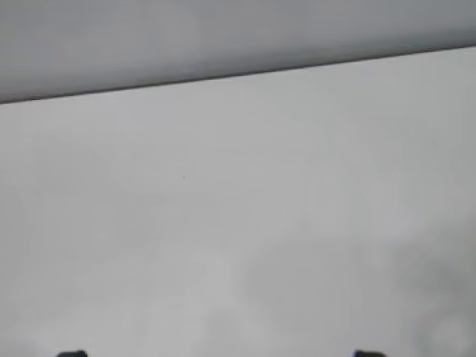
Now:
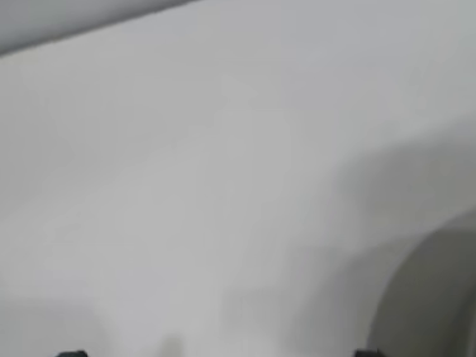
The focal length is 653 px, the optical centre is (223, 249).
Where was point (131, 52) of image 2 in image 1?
[72, 154]
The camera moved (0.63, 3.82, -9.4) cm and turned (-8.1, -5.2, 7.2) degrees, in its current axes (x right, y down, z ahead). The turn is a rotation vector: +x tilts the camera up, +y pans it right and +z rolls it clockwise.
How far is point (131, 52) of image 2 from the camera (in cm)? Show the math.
Same point in image 1: (72, 154)
Lens distortion: small
Corrected for the turn = (72, 154) rotated by (8.1, 5.2, -7.2) degrees = (113, 76)
Disparity in y = 76 - 52 = 24 px
Pixels from centre = 76 - 249 = -173 px
Depth = (focal length * move down - pixels from centre * move ahead) / disparity = (653 * 3.82 - (-173) * (-9.4)) / 24 = (2494.46 - 1626.2) / 24 = 868.26 / 24 = 36.2 cm
